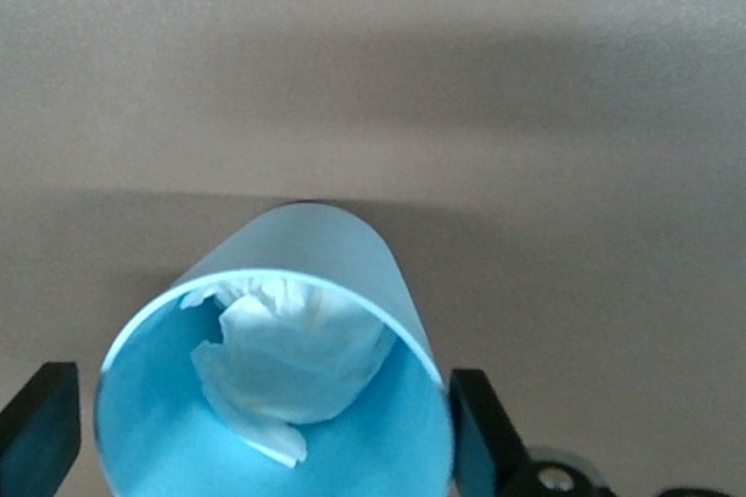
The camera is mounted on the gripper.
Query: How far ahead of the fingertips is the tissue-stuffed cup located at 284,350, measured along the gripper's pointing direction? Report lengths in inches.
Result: 0.6
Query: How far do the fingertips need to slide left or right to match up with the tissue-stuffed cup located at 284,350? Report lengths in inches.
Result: right: 0.2
